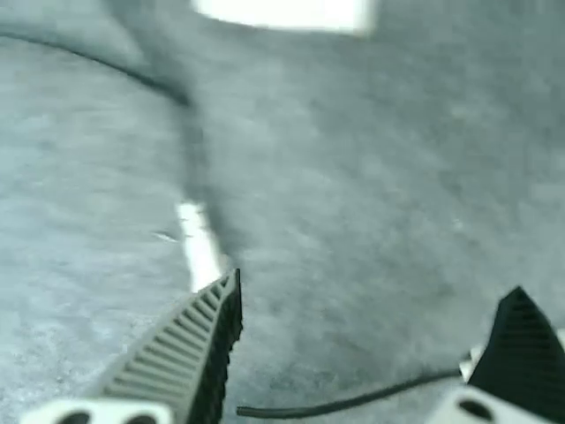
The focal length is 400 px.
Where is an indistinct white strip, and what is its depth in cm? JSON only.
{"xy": [198, 247], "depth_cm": 16.5}
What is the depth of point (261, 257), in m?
0.188
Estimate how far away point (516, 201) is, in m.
0.175
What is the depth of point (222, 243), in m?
0.183
